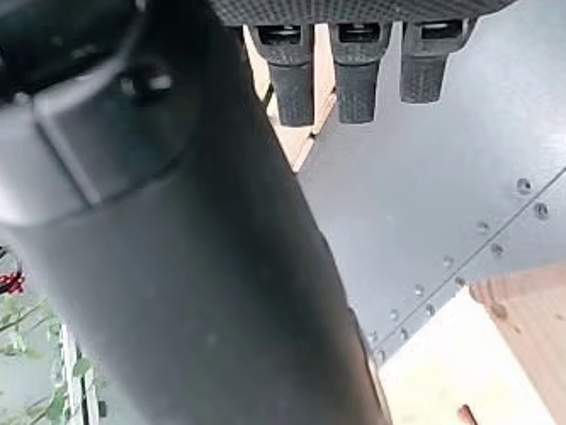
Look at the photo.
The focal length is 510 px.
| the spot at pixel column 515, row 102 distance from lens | 12.4 inches |
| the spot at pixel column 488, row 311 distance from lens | 6.9 inches |
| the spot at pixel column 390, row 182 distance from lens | 17.0 inches |
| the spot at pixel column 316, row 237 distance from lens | 3.1 inches |
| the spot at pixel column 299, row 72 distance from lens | 5.6 inches |
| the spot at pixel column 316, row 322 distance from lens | 3.0 inches |
